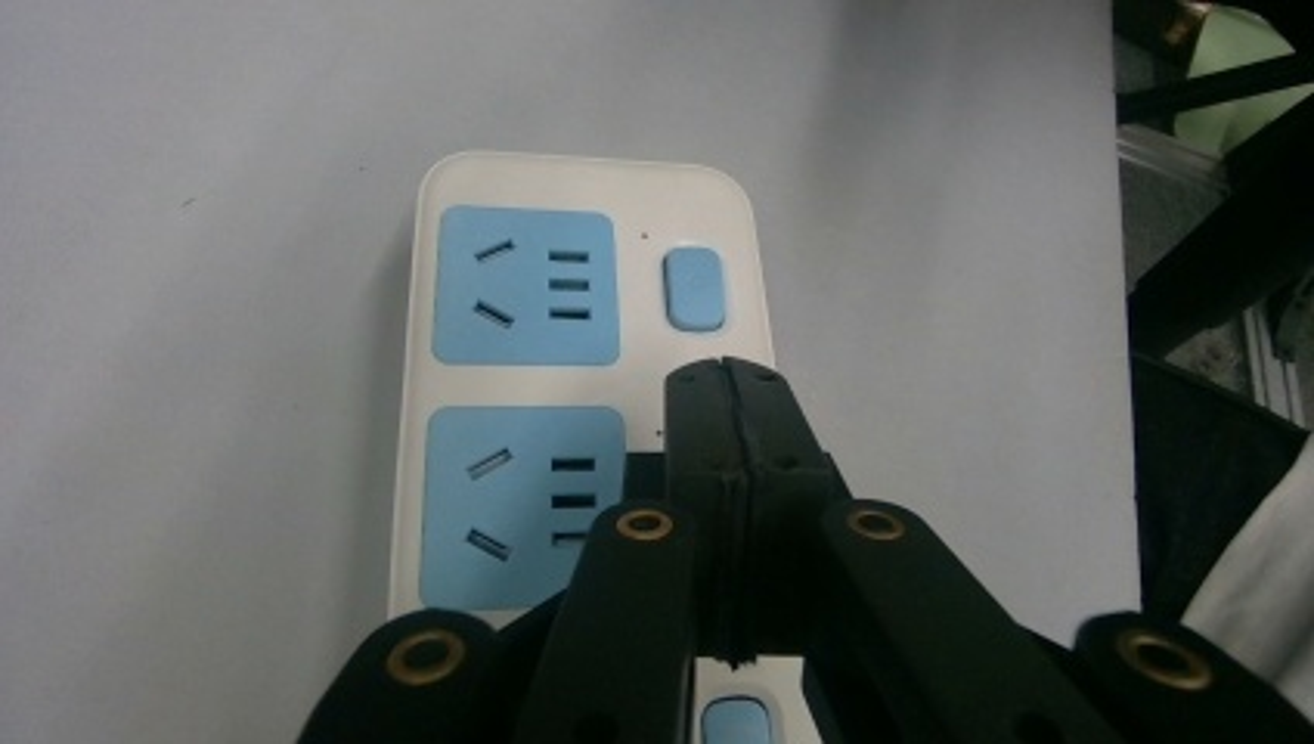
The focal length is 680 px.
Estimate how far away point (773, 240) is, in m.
0.181
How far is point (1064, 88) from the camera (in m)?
0.225
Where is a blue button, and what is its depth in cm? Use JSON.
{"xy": [695, 280], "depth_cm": 13.5}
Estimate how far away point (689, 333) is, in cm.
13.2
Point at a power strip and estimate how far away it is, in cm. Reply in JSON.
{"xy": [587, 271], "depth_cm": 13.3}
